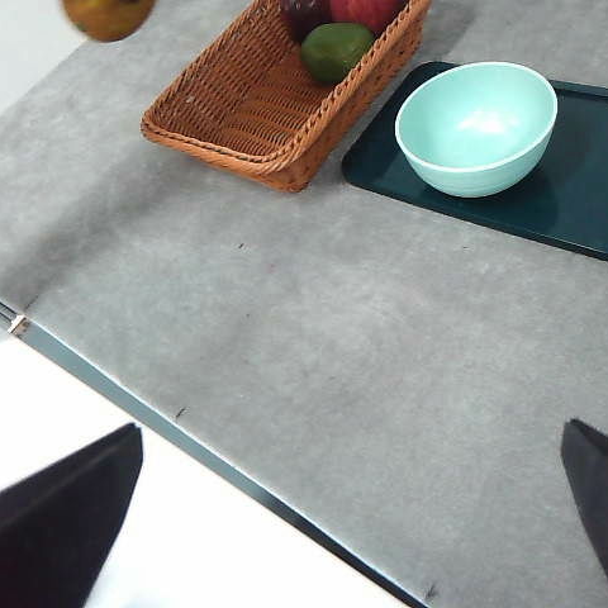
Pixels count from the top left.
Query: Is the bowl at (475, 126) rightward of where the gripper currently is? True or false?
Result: true
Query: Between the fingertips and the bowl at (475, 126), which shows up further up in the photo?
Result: the bowl at (475, 126)
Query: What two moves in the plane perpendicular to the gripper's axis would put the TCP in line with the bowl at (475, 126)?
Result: right 10.4 cm and up 3.6 cm
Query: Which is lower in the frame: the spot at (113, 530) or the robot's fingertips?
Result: the spot at (113, 530)
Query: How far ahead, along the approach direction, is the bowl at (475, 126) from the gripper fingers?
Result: 39.9 cm
